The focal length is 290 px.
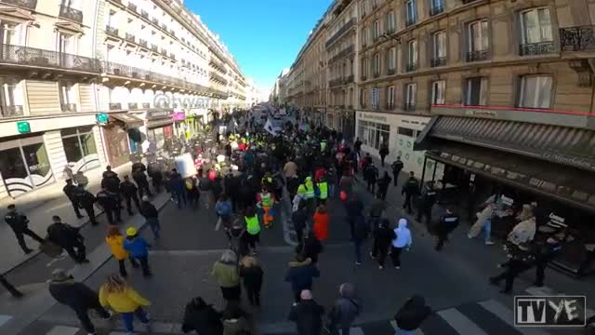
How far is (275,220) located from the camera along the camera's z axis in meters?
10.7

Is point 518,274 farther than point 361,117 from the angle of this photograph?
No

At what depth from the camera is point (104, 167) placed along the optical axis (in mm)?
20703

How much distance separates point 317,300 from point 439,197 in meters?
7.77

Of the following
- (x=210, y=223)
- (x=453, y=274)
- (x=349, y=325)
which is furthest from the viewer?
(x=210, y=223)

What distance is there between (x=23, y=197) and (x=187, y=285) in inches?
495

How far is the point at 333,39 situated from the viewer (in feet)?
113

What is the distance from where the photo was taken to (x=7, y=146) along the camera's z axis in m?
13.8

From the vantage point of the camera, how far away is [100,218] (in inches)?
446

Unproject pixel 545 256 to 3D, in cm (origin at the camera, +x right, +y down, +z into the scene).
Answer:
(528, 189, 624)

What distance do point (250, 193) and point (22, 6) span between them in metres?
14.9

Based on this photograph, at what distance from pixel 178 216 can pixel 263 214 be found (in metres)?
3.61

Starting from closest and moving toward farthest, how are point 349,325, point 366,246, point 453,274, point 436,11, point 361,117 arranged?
point 349,325
point 453,274
point 366,246
point 436,11
point 361,117

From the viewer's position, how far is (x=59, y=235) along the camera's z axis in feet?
23.9

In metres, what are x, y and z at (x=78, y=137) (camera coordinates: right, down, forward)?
(-13.88, -1.92, 18.56)

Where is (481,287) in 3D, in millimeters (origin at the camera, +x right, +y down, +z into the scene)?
(4195, 2729, 6688)

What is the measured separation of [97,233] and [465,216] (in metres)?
12.9

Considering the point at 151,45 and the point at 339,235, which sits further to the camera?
the point at 151,45

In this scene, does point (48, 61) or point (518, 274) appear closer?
point (518, 274)

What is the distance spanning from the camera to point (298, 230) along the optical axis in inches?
327

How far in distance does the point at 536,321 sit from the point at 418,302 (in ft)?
10.4

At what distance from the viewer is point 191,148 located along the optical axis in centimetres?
2411

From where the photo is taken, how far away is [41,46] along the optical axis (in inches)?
606
